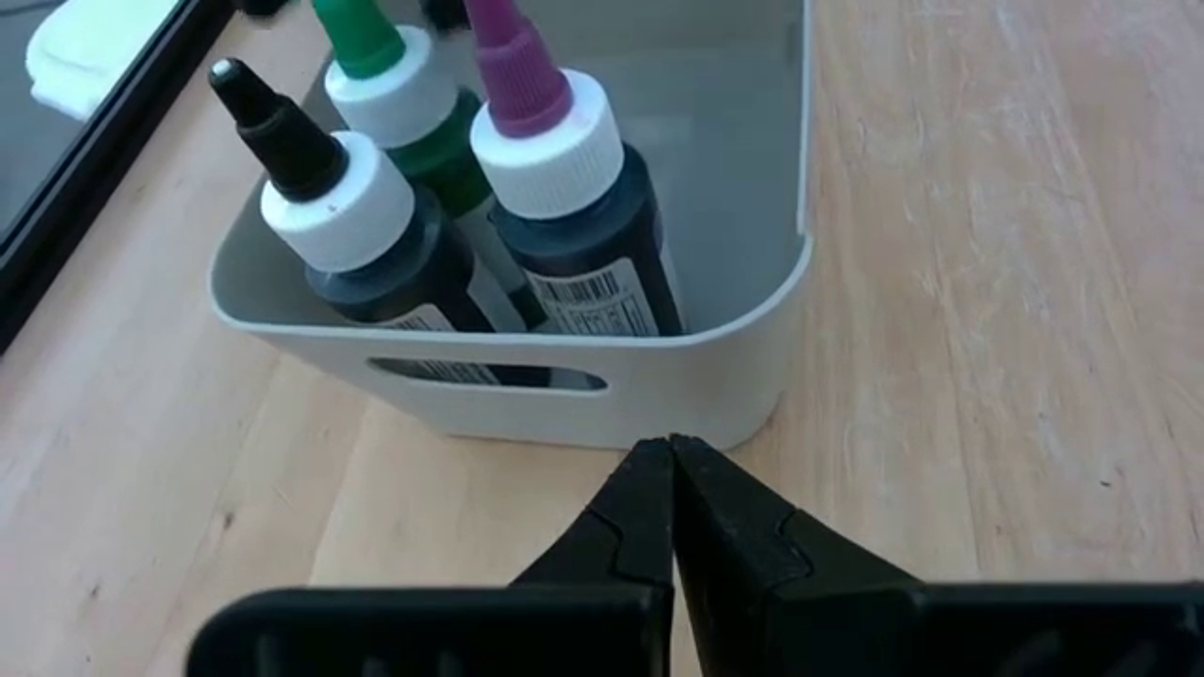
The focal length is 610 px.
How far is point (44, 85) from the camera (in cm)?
98.4
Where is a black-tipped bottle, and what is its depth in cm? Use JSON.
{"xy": [396, 271], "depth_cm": 12.9}
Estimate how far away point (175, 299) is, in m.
0.270
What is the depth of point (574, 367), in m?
0.120
